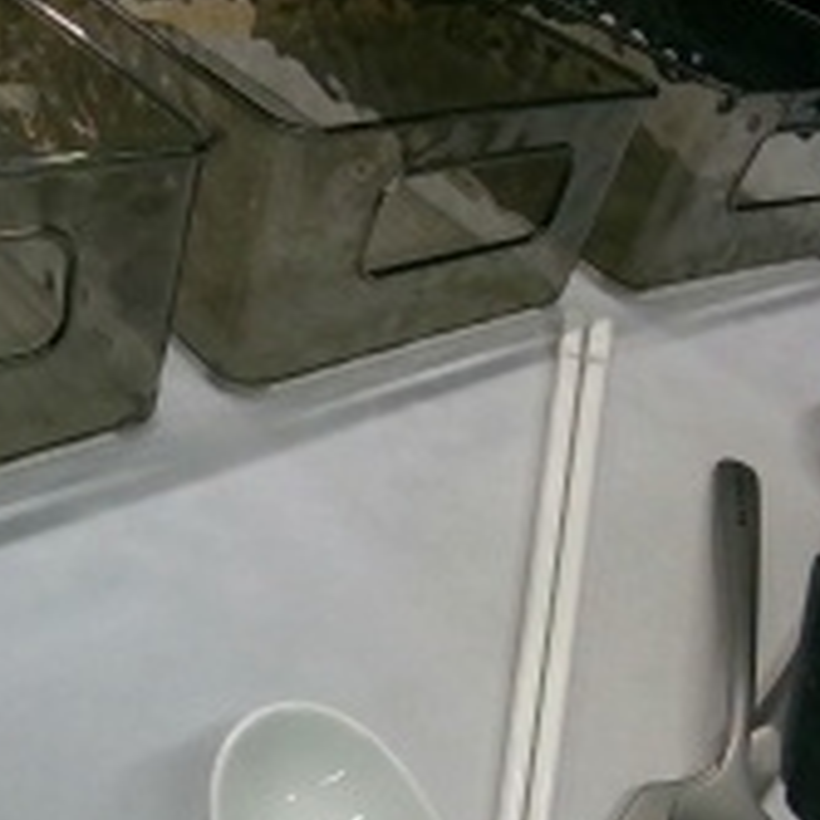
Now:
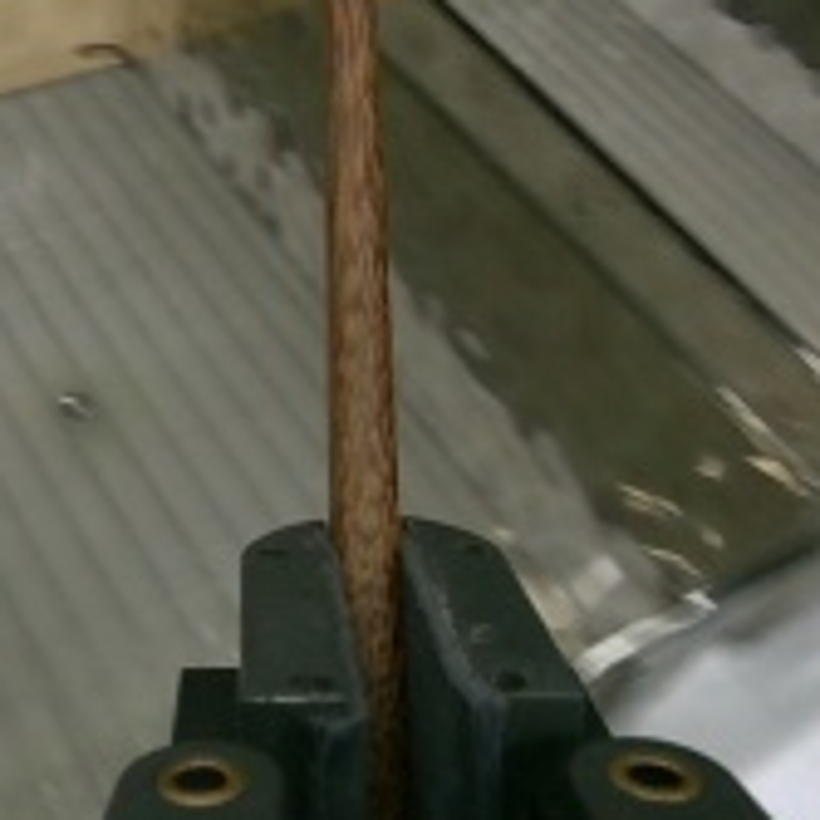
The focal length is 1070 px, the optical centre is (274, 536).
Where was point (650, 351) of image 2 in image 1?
[118, 95]
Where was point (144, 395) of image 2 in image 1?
out of view
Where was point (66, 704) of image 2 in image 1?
out of view
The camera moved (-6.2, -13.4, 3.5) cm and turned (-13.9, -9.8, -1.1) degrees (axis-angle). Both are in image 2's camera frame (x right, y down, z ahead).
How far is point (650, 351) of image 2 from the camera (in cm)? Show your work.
Match in image 1: (118, 95)
Lens distortion: small
Without the rotation = (118, 95) rotated by (13.9, 9.8, 1.1) degrees = (306, -245)
Disparity in y = -245 - 351 = -596 px
Pixels from centre = -245 - 536 = -781 px
Depth = (focal length * move down - pixels from centre * move ahead) / disparity = (1070 * (-13.4) - (-781) * 3.5) / (-596) = (-14338 - (-2733.5)) / (-596) = -11604.5 / (-596) = 19.5 cm
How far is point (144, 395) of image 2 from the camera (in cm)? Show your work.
Match in image 1: out of view, so can't triangulate
Depth ≈ 26.2 cm
